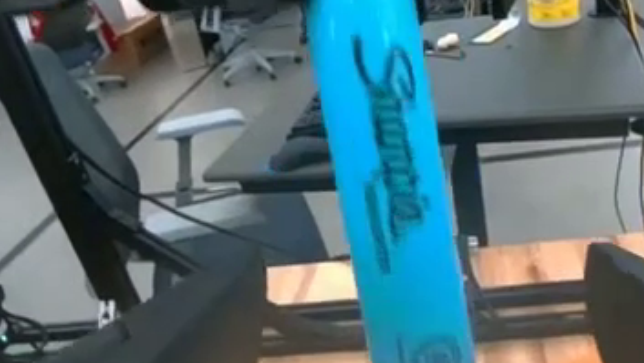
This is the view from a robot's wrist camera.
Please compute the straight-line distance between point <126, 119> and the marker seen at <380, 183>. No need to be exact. 188 in
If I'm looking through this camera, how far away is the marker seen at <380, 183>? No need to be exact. 3 in
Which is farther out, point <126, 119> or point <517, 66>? Point <126, 119>
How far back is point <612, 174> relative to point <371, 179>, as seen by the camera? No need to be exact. 94 in
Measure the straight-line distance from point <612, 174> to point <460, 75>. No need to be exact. 68 in
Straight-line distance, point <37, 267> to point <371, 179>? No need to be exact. 125 in
